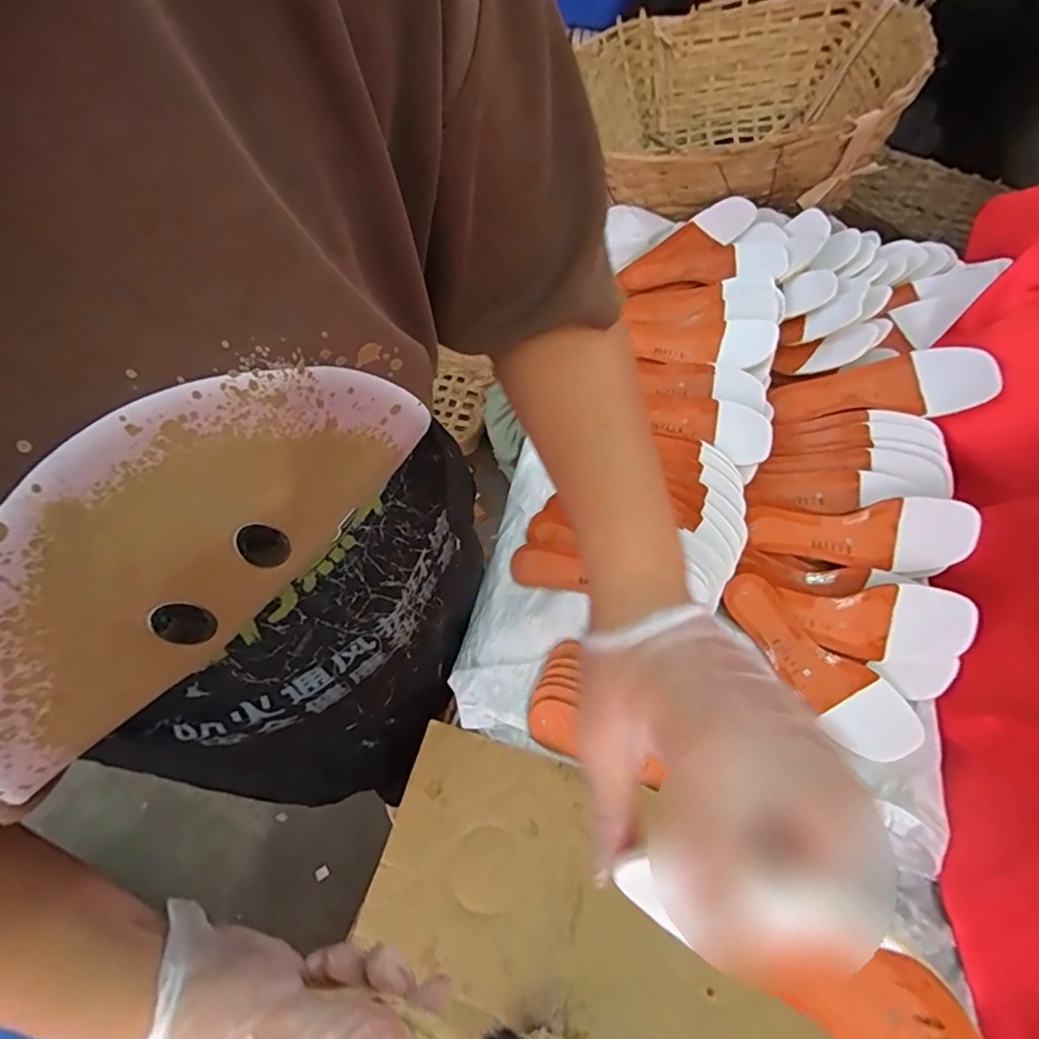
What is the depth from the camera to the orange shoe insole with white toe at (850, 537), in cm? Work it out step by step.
Edges: (748, 537), (978, 537)
Physical size across the line of sight ~ 25.7 cm
Size in pixels = 978 - 748 = 230 px
Focal length ~ 570 px
Depth = focal length * physical size / size in pixels = 570 * 25.7 / 230 = 63.7 cm
